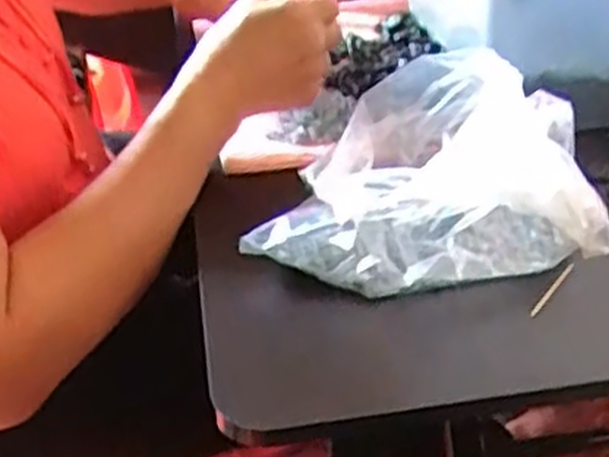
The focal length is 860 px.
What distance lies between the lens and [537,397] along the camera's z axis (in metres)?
0.466

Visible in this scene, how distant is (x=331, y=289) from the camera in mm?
534

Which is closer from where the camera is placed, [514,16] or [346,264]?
[346,264]

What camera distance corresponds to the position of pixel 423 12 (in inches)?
33.08

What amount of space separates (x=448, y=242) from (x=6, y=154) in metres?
0.329

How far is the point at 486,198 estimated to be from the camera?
488mm

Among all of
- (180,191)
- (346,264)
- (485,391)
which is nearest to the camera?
(485,391)

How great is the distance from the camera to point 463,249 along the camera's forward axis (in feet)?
1.708

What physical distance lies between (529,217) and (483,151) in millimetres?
71

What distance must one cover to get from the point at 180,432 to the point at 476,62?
1.279 feet

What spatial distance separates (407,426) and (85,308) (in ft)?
0.735

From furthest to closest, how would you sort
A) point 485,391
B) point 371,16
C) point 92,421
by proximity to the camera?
point 371,16 → point 92,421 → point 485,391

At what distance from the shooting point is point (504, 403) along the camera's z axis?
0.465m

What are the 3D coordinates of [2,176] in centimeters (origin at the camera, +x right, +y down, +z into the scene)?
(-21.9, -3.8, 62.9)

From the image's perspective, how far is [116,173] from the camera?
56.7 cm

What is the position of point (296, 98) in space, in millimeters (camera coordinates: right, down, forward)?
(-6, -99, 656)

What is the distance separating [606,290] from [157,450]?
41.6 centimetres

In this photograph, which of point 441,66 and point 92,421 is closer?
point 441,66

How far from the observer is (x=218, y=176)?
24.61 inches

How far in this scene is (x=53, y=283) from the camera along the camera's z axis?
0.540 metres

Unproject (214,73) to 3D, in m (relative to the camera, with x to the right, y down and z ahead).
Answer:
(-0.062, -0.106, 0.593)

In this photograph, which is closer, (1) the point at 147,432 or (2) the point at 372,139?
(2) the point at 372,139

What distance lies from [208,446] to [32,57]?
14.25 inches
